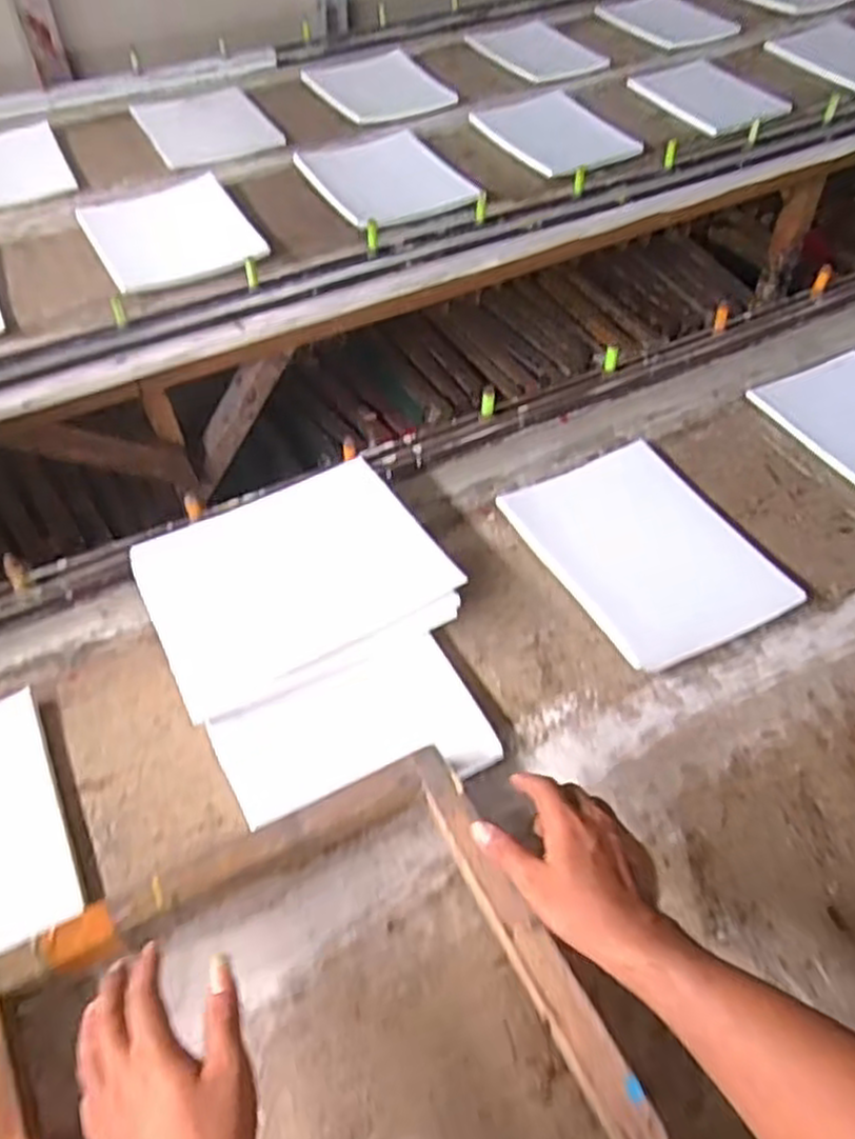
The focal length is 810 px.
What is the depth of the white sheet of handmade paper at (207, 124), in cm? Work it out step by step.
Opposite edges: (130, 107), (285, 145)
Physical span: about 28.9 cm
Apparent span = sqrt((285 - 130)^2 + (145 - 107)^2) = 160 px
Depth = focal length * physical span / apparent span = 810 * 28.9 / 160 = 146.3 cm
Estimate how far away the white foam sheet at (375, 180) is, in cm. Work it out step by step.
Opposite edges: (293, 157), (480, 193)
Physical span: about 32.6 cm
Apparent span = sqrt((480 - 293)^2 + (193 - 157)^2) = 190 px
Depth = focal length * physical span / apparent span = 810 * 32.6 / 190 = 139.0 cm
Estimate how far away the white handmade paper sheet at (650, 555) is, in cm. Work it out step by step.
Opposite edges: (496, 498), (806, 600)
Physical span: about 36.3 cm
Apparent span = sqrt((806 - 496)^2 + (600 - 498)^2) = 326 px
Depth = focal length * physical span / apparent span = 810 * 36.3 / 326 = 90.2 cm
